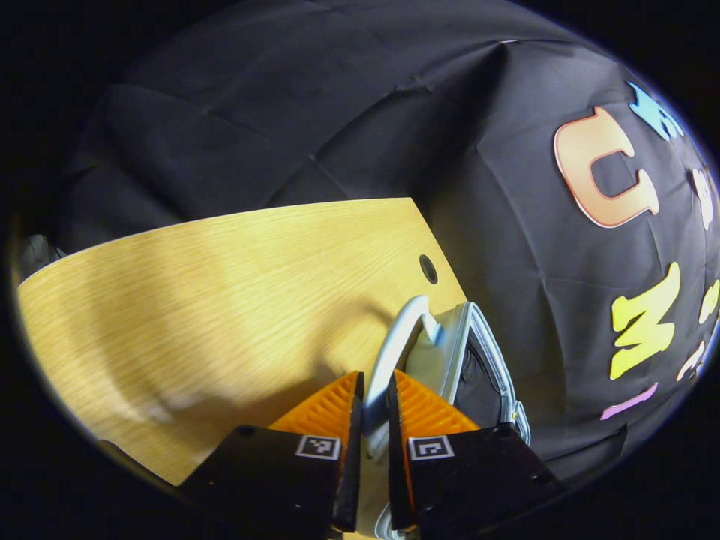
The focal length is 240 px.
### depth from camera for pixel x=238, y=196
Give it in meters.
About 0.475 meters

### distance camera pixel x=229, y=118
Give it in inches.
About 12.3 inches

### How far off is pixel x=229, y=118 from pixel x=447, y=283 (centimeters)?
About 55.5 centimeters

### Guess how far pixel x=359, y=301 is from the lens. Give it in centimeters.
About 19.2 centimeters

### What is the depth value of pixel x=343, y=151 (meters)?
About 0.446 meters

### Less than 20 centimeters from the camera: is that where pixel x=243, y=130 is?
No

